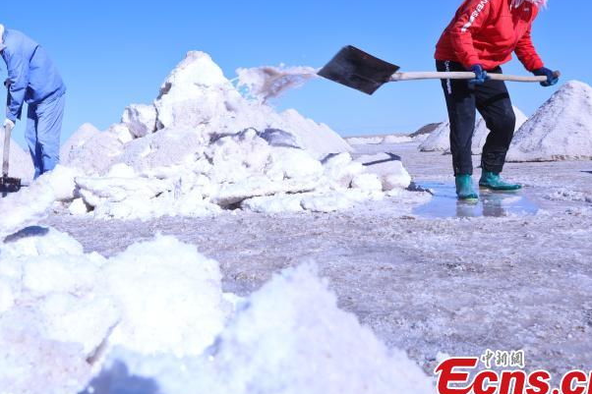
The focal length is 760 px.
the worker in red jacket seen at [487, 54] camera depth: 397 centimeters.
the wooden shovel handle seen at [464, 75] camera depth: 385 centimeters.
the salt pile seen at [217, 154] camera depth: 463 centimeters.
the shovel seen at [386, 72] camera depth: 422 centimeters.
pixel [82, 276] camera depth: 185 centimeters.
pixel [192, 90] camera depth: 581 centimeters.
